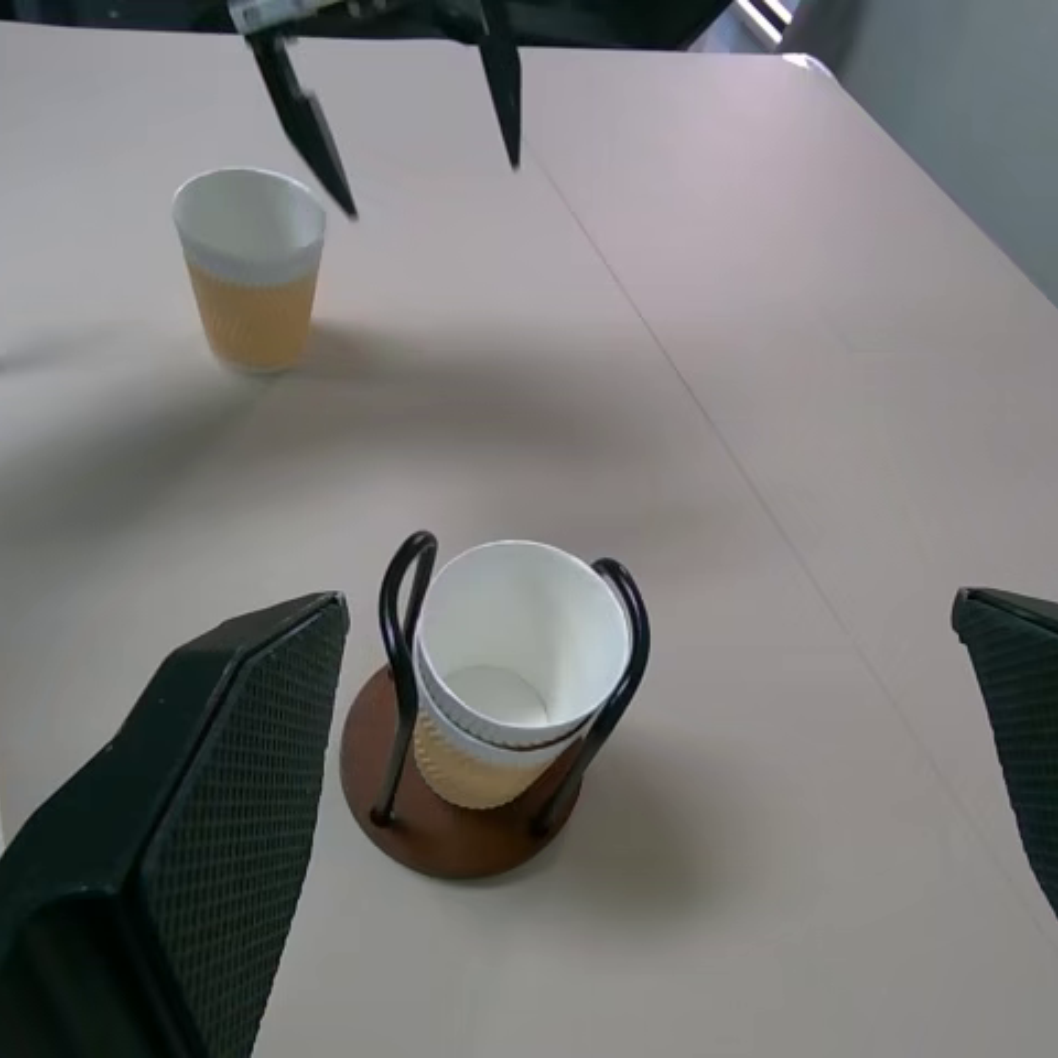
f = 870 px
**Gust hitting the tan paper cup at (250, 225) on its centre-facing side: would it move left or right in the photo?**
left

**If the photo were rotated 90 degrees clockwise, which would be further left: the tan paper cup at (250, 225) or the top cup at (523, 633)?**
the top cup

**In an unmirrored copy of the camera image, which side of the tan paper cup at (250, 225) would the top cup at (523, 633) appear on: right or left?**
right

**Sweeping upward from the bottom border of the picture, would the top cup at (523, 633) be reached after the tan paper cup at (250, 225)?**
no

